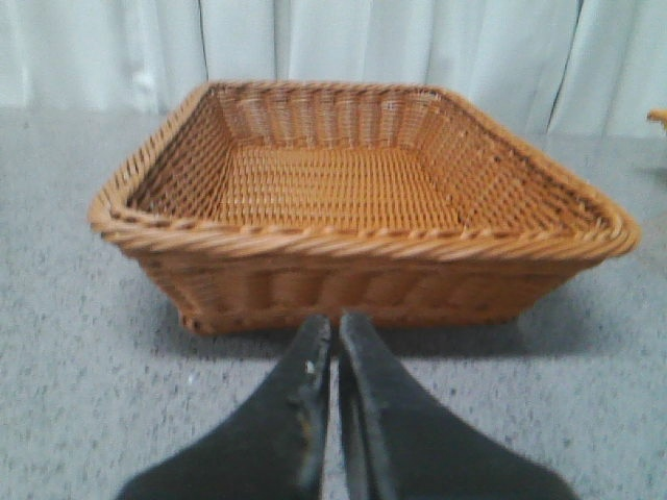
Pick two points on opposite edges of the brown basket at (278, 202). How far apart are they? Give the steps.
Real span ≈ 24.0 cm
Edge pixels: (89, 212), (601, 194)
Span in pixels = √((601 − 89)² + (212 − 194)²) = 512 px
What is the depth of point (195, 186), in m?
0.34
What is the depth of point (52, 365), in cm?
22.6
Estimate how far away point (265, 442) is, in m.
0.06
